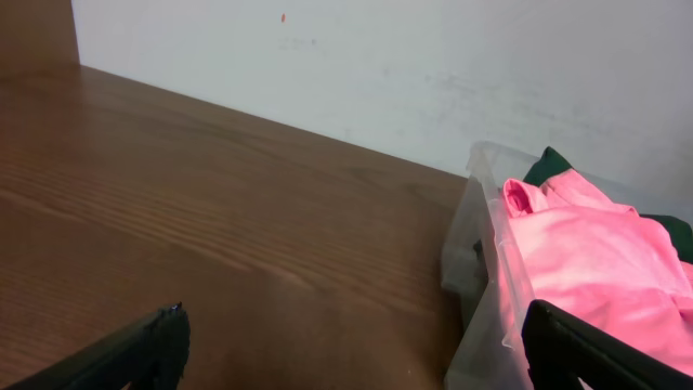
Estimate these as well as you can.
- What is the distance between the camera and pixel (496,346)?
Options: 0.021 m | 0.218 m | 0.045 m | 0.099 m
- 0.218 m
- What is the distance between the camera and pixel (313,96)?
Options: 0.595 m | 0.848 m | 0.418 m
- 0.595 m
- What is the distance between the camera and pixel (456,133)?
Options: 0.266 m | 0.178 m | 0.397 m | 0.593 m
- 0.593 m
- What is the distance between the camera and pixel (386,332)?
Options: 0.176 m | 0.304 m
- 0.304 m
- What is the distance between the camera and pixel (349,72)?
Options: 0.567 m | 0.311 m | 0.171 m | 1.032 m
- 0.567 m
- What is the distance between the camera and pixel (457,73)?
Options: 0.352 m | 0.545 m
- 0.545 m
